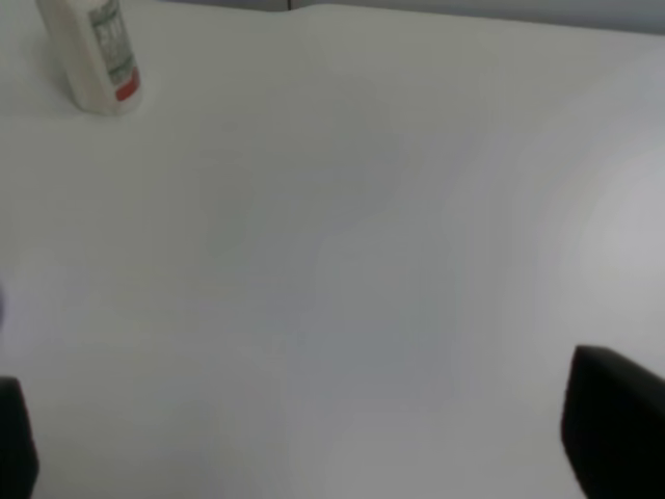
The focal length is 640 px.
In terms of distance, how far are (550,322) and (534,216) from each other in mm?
86

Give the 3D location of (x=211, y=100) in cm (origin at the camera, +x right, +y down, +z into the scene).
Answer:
(-10.6, -13.6, 53.5)

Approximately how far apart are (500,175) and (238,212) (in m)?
0.20

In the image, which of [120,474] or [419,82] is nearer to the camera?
[120,474]

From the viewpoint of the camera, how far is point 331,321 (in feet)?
1.35

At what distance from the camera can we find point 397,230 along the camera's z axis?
45.5cm

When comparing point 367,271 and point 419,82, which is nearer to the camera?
point 367,271

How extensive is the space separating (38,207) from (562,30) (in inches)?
18.20

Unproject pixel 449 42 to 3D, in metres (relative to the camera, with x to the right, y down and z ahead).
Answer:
(0.098, -0.196, 0.570)

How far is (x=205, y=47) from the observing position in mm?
574

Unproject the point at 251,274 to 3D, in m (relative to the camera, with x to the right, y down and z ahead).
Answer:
(-0.059, 0.008, 0.431)

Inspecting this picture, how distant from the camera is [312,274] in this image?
43.0 cm

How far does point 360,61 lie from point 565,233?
235 millimetres

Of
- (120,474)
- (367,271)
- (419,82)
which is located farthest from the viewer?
(419,82)

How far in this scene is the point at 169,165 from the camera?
1.619 feet

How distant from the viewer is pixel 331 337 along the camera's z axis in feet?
1.33

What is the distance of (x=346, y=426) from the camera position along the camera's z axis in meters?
0.38

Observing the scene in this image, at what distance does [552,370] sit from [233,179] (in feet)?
0.86

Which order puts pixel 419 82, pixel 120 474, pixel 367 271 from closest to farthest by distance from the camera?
pixel 120 474
pixel 367 271
pixel 419 82

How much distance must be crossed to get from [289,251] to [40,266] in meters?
0.17

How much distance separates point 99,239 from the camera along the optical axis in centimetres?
45.2

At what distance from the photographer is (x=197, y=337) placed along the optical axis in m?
0.41

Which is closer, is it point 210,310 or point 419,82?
point 210,310
